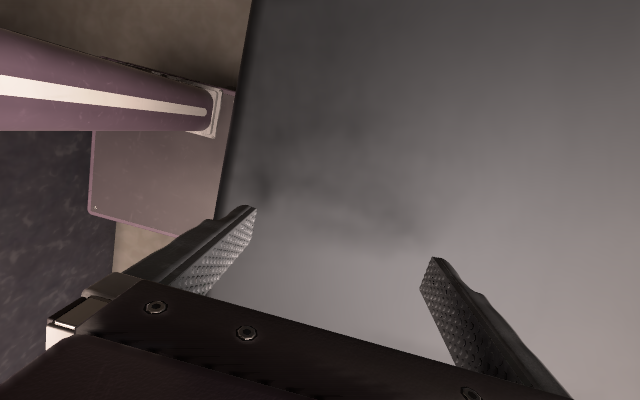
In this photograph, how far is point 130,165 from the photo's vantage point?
790mm

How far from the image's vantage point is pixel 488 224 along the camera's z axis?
0.209 meters

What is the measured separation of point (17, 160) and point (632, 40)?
41.45 inches

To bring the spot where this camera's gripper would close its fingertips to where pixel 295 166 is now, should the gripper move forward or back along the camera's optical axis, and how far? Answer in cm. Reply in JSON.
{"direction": "forward", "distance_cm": 2.8}

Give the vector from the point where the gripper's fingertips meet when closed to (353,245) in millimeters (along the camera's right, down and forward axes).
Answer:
(14, 4, 39)

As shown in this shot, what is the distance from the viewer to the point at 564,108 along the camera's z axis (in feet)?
0.617

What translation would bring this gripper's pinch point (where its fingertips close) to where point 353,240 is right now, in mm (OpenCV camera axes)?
(14, 0, 38)

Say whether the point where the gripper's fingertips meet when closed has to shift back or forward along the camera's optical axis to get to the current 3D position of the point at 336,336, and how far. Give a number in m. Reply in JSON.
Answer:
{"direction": "back", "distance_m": 0.113}

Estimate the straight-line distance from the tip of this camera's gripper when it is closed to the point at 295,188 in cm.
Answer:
5.9

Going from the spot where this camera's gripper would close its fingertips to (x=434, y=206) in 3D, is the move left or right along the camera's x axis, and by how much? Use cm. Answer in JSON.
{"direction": "right", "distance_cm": 7.0}

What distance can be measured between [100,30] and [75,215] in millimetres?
603

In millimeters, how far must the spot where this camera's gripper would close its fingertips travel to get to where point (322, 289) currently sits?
64

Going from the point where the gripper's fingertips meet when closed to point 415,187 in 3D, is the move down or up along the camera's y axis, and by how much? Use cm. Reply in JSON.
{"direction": "up", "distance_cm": 4.0}

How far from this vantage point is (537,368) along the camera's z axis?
96 mm

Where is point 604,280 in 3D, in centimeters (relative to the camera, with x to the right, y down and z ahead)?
(20.7, 5.8, 21.2)

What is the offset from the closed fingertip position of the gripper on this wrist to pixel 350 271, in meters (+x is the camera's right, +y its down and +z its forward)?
(0.012, 0.025, 0.044)

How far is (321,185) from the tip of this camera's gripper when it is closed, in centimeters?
5.2

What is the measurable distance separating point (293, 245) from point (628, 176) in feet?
0.767

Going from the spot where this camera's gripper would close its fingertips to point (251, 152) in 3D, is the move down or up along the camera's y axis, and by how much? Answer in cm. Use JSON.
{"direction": "up", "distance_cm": 6.5}

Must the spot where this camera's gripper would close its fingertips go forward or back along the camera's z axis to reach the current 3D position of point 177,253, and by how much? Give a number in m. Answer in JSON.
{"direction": "back", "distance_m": 0.076}
